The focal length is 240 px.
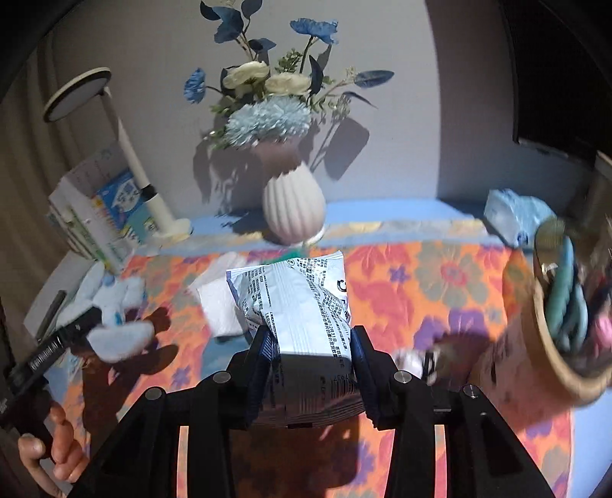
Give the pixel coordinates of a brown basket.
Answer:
(566, 345)

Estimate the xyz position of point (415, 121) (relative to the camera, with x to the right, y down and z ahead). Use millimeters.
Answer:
(175, -245, 301)

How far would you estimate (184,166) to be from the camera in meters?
0.445

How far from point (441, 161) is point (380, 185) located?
4.94 inches

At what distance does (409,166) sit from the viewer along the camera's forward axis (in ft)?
1.192

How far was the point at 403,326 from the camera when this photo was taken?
23.1 cm

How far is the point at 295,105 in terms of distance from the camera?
21.9 cm

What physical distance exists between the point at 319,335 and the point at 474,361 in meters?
0.183

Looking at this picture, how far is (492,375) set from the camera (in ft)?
0.393

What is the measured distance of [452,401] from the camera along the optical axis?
0.209 ft

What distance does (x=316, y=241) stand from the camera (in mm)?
360

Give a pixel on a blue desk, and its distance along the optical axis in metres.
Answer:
[382, 213], 0.390 metres

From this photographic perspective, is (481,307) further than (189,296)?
No

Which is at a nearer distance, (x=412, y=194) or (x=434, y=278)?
(x=434, y=278)

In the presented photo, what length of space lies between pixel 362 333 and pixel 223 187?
1.567ft

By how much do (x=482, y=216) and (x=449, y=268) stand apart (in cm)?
17.4

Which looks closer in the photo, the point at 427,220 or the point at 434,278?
the point at 434,278

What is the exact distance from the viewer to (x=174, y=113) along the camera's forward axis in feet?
1.137

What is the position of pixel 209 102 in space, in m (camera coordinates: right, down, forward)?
(-0.186, -0.317, 0.332)

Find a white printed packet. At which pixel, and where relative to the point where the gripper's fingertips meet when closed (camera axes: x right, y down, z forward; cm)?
(302,303), offset (-0.4, -2.0, -1.0)
